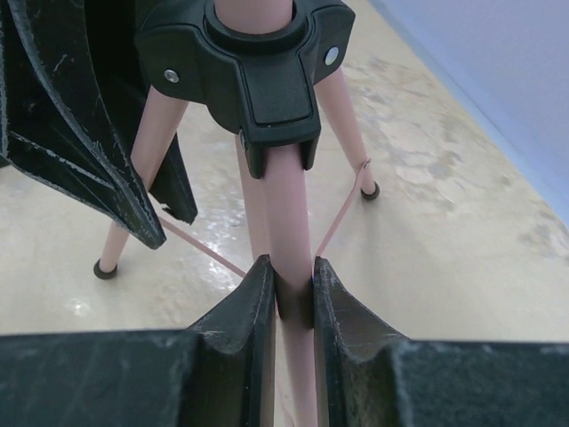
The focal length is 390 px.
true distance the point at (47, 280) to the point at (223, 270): 6.6 inches
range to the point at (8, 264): 15.0 inches
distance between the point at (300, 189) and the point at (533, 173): 17.0 inches
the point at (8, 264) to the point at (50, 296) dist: 2.3 inches
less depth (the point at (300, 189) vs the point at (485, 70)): the point at (300, 189)
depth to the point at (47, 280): 14.7 inches
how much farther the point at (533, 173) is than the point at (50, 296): 2.7 inches
